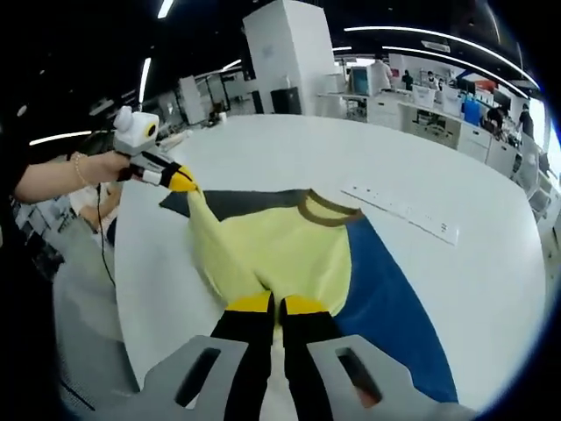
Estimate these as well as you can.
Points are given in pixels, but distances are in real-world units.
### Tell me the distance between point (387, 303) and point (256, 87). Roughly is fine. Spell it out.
three hundred sixty-four centimetres

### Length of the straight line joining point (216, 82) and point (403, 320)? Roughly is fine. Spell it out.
six hundred seventy centimetres

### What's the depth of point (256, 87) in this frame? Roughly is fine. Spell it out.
two hundred eighty-seven centimetres

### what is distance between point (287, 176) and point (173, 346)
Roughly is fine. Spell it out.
forty-seven centimetres

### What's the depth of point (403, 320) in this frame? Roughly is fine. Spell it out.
seventeen centimetres

